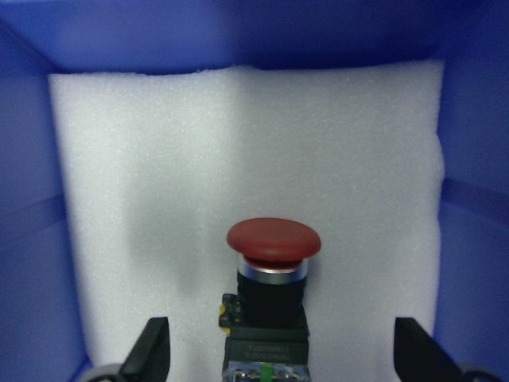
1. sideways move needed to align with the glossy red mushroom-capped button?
0.8 cm left, more or less.
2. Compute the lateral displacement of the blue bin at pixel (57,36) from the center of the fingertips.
8.8 cm left.
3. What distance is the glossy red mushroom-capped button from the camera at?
About 14.3 cm.
